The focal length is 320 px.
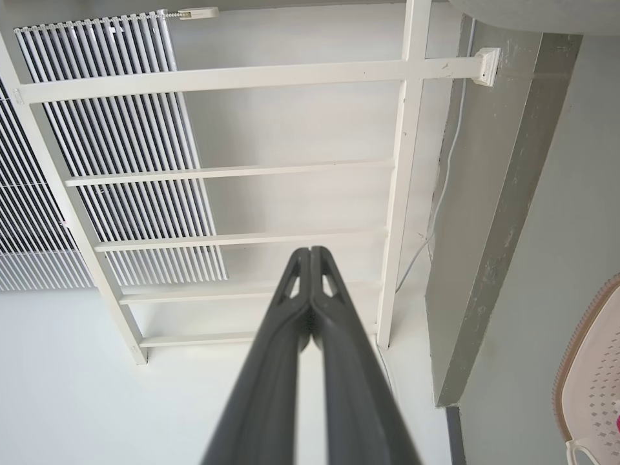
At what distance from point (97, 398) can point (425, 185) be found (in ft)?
4.366

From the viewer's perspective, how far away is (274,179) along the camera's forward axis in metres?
1.030

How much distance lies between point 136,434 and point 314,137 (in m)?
1.133

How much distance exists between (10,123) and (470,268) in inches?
51.67

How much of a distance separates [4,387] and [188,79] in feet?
4.184

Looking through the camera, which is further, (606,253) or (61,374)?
(61,374)

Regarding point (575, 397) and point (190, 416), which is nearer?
point (575, 397)

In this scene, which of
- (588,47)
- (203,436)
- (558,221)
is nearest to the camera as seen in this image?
(588,47)

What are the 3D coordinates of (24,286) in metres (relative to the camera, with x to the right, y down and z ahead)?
(-1.101, 0.209, 1.160)

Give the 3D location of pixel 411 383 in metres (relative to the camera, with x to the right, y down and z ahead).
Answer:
(0.340, 0.511, 1.074)

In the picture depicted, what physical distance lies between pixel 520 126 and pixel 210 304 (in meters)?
1.012

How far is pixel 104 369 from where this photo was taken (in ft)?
3.532

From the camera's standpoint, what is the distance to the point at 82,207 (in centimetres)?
78.9

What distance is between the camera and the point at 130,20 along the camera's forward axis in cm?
68.0

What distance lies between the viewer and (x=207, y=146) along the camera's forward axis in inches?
38.06

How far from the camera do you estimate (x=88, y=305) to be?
1.131 m

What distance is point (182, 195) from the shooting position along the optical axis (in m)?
0.803

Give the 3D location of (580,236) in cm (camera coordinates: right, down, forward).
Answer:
(47.5, 0.6, 55.7)

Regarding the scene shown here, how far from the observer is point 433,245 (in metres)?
1.030

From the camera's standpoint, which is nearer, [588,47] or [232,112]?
[588,47]

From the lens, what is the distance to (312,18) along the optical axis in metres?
0.812

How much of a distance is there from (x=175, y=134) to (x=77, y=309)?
0.833 meters

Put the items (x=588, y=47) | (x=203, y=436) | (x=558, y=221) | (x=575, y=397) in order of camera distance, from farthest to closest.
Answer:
(x=203, y=436), (x=558, y=221), (x=588, y=47), (x=575, y=397)
